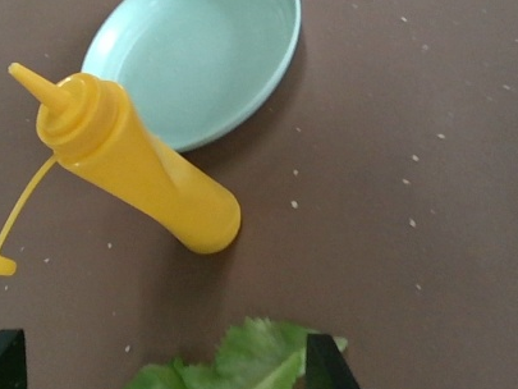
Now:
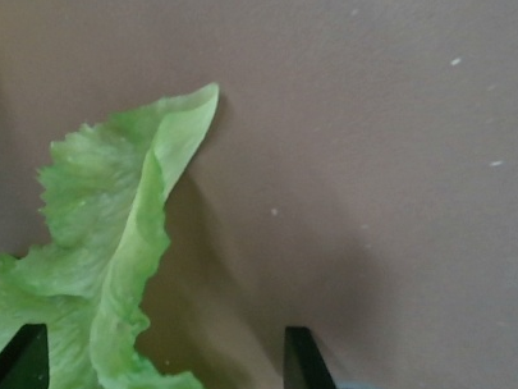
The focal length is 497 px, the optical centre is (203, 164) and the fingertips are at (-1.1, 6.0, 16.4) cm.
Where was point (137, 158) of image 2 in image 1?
[285, 352]
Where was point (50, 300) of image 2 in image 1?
out of view
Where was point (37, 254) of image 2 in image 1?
[201, 368]
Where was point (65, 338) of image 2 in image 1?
out of view
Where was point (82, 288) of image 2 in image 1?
out of view
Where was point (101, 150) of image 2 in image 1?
[268, 336]
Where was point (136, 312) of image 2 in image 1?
out of view
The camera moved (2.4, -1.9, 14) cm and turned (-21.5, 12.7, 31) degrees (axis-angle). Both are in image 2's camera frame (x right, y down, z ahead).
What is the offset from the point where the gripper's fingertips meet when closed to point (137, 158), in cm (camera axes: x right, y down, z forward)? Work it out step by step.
Match in image 1: (285, 352)
Lens distortion: small
Without the rotation = (285, 352) rotated by (21.5, -12.7, -31) degrees = (207, 128)
Shift in x = 207 - 137 = 70 px
Pixels from centre = 207 - 203 = 4 px
Depth = (focal length * move right - pixels from centre * move ahead) / shift = (497 * 2.4 - 4 * 14) / 70 = (1192.8 - 56) / 70 = 1136.8 / 70 = 16.2 cm
Right of the camera = (x - centre x) * depth / focal length = (137 - 203) * 16.2 / 497 = -2.2 cm
Down from the camera = (y - centre y) * depth / focal length = (158 - 164) * 16.2 / 497 = -0.2 cm
Offset = (right, down, depth) - fingertips = (-2.2, -0.2, 16.2) - (-1.1, 6.0, 16.4) = (-1.1, -6.2, -0.2) cm
If I closed now, would that point be between the fingertips? no
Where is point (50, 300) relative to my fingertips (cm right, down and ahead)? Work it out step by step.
Match in image 1: out of view, so can't triangulate
Estimated depth ~ 16.8 cm
Right of the camera = (x - centre x) * depth / focal length = (50 - 203) * 16.8 / 497 = -5.2 cm
Down from the camera = (y - centre y) * depth / focal length = (300 - 164) * 16.8 / 497 = 4.6 cm
Offset = (right, down, depth) - fingertips = (-5.2, 4.6, 16.8) - (-1.1, 6.0, 16.4) = (-4.1, -1.4, 0.4) cm
If I closed now, would that point be between the fingertips? maybe
